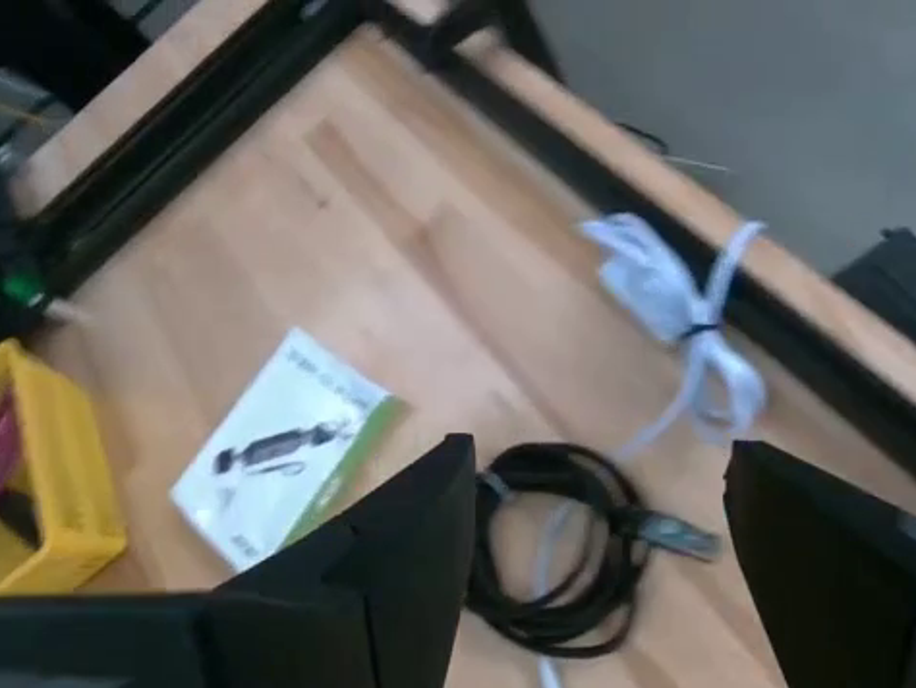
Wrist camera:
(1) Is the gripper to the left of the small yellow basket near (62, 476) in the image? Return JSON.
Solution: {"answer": false}
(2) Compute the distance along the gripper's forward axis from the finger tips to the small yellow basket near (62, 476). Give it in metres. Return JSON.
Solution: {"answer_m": 0.21}
